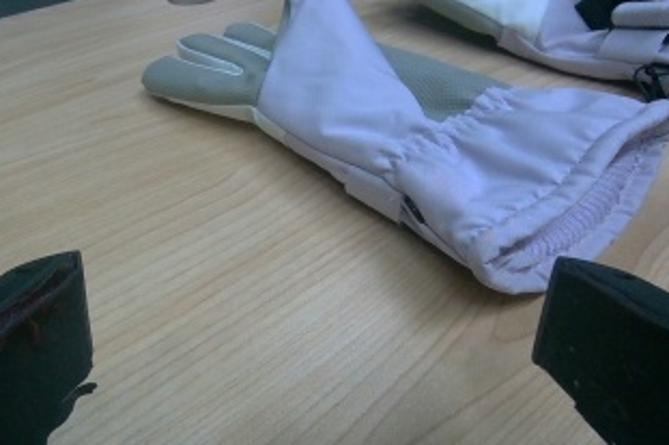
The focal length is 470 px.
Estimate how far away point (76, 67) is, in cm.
32.0
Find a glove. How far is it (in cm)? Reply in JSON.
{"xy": [510, 175], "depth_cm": 16.2}
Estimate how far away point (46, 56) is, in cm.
33.9
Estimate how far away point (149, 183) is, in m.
0.215
